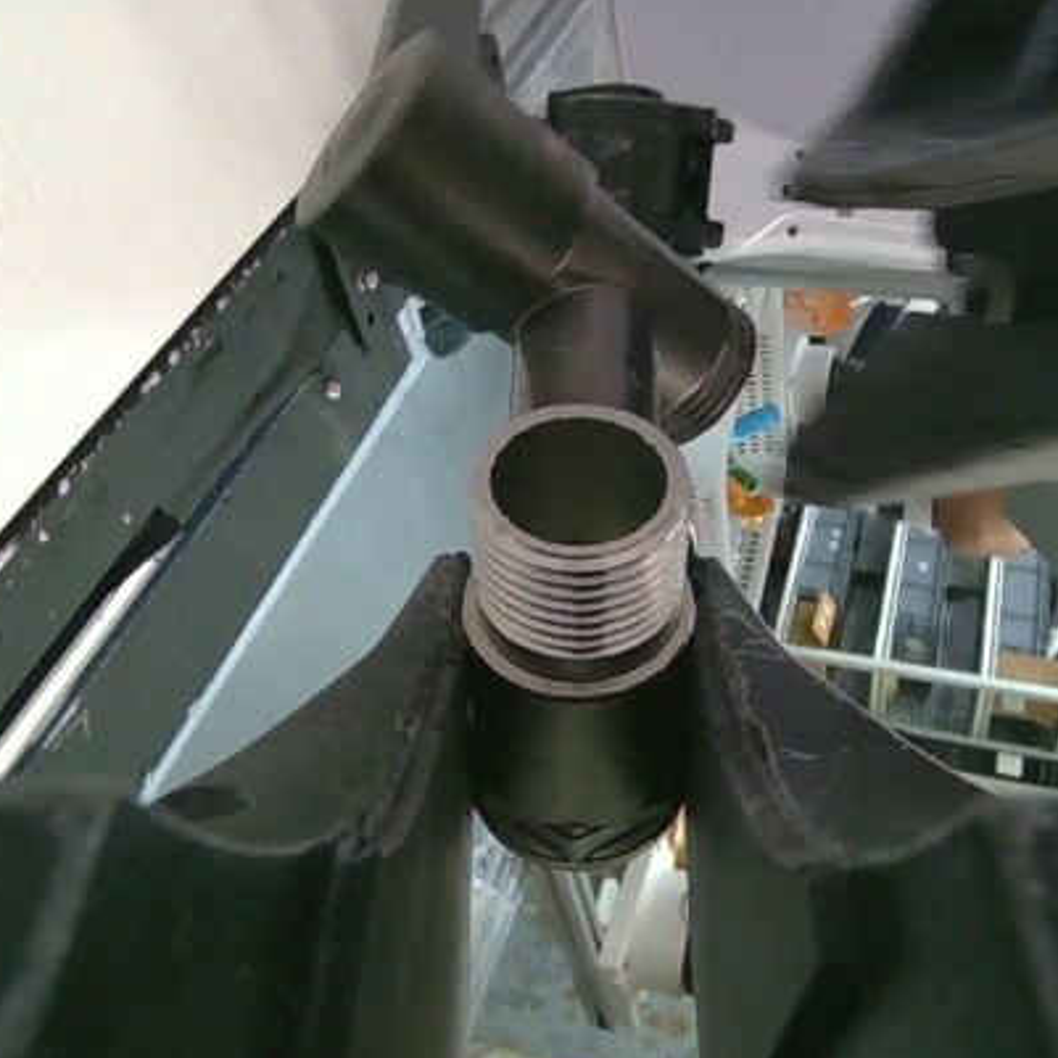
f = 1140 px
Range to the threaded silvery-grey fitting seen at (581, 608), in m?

Approx. 0.112 m.

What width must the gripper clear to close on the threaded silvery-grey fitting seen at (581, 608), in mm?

Approx. 22 mm.

